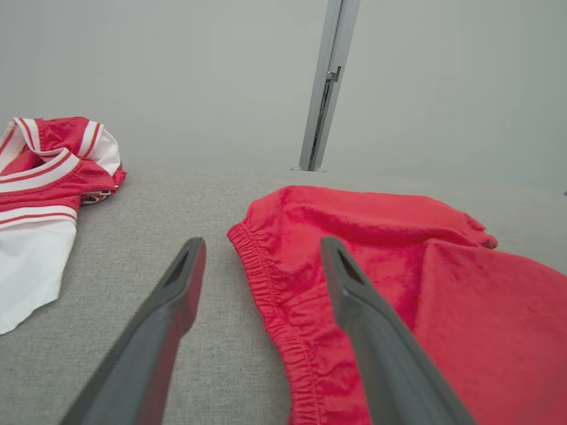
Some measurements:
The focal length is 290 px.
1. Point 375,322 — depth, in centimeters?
7.2 centimeters.
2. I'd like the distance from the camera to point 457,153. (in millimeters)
908 millimeters.
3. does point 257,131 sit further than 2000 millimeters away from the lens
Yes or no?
No.
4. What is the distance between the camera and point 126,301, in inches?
8.2 inches.
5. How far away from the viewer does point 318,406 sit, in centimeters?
15.3 centimeters.
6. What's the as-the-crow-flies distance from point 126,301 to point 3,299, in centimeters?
8.5 centimeters.
